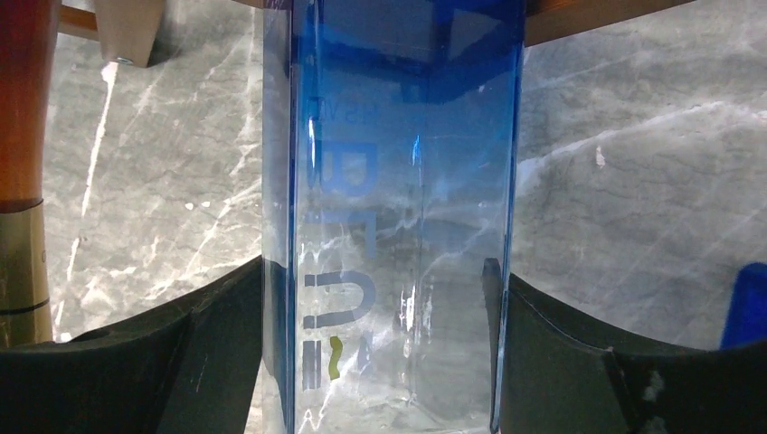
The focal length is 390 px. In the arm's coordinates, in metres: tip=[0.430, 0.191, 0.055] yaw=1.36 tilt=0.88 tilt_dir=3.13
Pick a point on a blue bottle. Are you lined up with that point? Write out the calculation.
Blue bottle: pixel (392, 71)
Going straight down, the gripper lands at: (375, 264)
Error right in the picture ≈ 0.015 m
Error up in the picture ≈ 0.059 m
Picture right, in the arm's axes = (cos(yaw), sin(yaw)) = (cos(1.36), sin(1.36)) = (0.209, 0.978)
Picture up, in the arm's axes = (-sin(yaw), cos(yaw)) = (-0.978, 0.209)
Move = error right · picture right + error up · picture up = 0.015 · (0.209, 0.978) + 0.059 · (-0.978, 0.209) = (-0.055, 0.027) m
Goal = tip + move = (0.430, 0.191) + (-0.055, 0.027) = (0.375, 0.218) m
Distance to move = √((-0.055)² + 0.027²) = 0.061 m
Lined up (within 0.02 m)? 0.061 ≥ 0.02, so no
